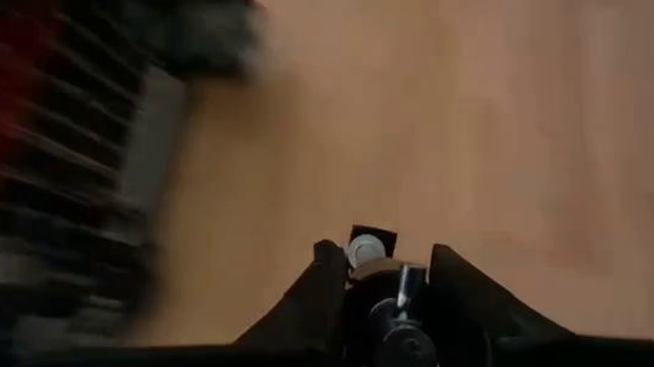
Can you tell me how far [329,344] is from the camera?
6.7 cm

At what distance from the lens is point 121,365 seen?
3.5cm

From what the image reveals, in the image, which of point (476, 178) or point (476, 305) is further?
point (476, 178)

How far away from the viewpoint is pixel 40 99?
0.366 metres

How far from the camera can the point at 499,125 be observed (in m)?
0.405

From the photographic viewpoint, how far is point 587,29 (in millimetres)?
410

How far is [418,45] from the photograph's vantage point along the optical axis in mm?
467

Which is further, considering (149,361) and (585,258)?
(585,258)

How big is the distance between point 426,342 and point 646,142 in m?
0.400

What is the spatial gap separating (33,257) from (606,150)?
0.538 metres

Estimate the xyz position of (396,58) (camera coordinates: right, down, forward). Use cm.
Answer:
(8.3, -14.9, 47.1)

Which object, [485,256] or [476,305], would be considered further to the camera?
[485,256]

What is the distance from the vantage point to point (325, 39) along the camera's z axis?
0.514 m

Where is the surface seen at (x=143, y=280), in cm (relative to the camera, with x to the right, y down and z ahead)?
(-21.5, 11.4, 46.5)

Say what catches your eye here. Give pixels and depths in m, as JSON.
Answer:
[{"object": "round knob", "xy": [405, 339], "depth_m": 0.081}]

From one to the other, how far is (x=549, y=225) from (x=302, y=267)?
24.8 centimetres

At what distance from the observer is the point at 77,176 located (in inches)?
15.74

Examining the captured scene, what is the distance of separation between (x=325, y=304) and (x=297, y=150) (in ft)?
1.326
